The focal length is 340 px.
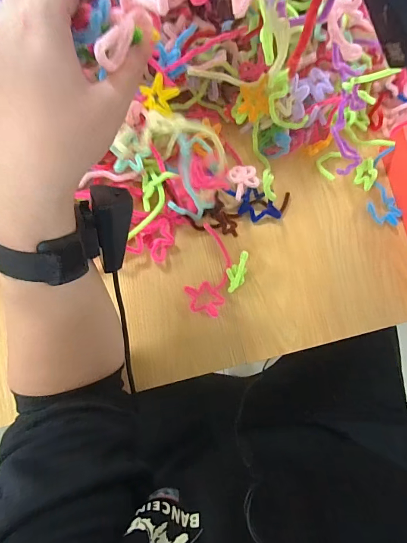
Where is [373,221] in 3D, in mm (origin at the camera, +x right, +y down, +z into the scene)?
(237, -70, 473)

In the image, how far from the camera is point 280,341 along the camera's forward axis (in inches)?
16.96

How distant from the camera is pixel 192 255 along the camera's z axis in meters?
0.446

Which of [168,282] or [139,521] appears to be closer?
[139,521]

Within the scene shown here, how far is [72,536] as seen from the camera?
0.219 m

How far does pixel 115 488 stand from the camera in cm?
25.4

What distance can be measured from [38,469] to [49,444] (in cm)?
1.8

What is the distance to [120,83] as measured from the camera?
226 mm

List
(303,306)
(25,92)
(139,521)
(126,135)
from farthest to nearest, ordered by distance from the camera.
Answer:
(303,306) > (126,135) > (139,521) > (25,92)

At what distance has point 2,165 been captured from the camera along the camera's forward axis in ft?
0.655

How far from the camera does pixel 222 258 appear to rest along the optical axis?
444mm

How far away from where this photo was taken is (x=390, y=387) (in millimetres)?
576

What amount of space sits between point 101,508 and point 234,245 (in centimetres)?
31.5

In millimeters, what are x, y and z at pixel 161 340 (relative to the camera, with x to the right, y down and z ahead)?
(-52, 85, 419)

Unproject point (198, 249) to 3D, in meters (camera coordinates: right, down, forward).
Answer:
(-0.007, -0.029, 0.448)

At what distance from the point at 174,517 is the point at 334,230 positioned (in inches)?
15.05

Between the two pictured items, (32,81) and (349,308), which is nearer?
(32,81)

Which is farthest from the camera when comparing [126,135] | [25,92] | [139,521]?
[126,135]

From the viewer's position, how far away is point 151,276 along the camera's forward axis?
43.7 centimetres

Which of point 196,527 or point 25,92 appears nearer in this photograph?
point 25,92

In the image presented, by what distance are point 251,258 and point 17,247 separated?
293mm

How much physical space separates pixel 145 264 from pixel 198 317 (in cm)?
9.6

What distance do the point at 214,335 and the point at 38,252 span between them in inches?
9.90
